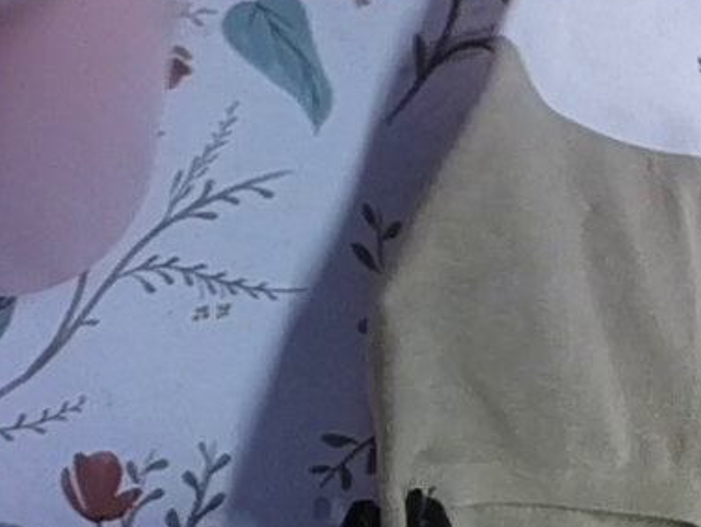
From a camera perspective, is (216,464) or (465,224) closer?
(216,464)

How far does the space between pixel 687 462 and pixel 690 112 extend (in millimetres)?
95

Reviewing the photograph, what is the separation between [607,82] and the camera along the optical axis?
0.15 m

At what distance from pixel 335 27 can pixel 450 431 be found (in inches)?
3.36

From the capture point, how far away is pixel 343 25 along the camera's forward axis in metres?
0.13

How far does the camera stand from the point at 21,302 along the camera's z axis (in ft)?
0.32

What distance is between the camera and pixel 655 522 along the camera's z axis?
0.11 meters

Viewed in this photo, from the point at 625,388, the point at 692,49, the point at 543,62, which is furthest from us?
the point at 692,49

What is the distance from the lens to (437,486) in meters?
0.10

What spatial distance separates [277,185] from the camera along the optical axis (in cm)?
11.5

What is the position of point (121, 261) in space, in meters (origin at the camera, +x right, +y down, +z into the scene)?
(-0.039, 0.000, 0.103)

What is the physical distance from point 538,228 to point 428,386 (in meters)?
0.04

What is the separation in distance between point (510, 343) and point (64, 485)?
0.08 metres

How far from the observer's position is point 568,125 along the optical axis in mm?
138

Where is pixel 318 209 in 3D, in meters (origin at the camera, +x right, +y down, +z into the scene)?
(-0.006, -0.010, 0.116)

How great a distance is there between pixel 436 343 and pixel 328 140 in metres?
0.04

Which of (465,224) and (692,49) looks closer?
(465,224)

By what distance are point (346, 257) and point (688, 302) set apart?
0.08 m

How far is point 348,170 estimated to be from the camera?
0.395ft

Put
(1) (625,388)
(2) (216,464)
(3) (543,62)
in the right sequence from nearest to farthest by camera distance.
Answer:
(2) (216,464) < (1) (625,388) < (3) (543,62)

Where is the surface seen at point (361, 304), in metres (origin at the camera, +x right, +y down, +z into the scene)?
(0.002, 0.007, 0.113)

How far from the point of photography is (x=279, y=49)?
0.406 feet

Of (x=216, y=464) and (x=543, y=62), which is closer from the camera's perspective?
(x=216, y=464)
